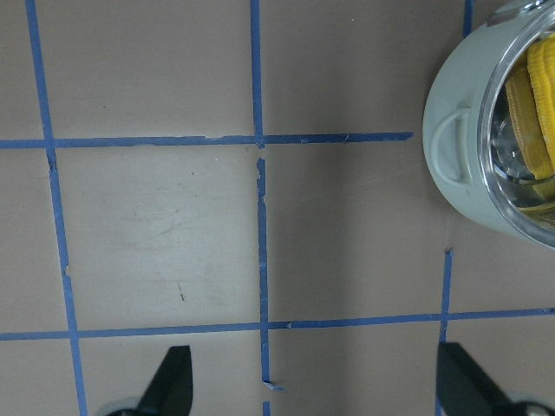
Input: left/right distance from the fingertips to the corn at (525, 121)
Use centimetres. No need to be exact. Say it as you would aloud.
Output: Twenty-six centimetres right.
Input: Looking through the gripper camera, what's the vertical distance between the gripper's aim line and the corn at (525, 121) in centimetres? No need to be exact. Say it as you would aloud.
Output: Twelve centimetres up.
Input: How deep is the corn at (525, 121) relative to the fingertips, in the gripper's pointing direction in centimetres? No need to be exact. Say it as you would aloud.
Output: Thirty centimetres.
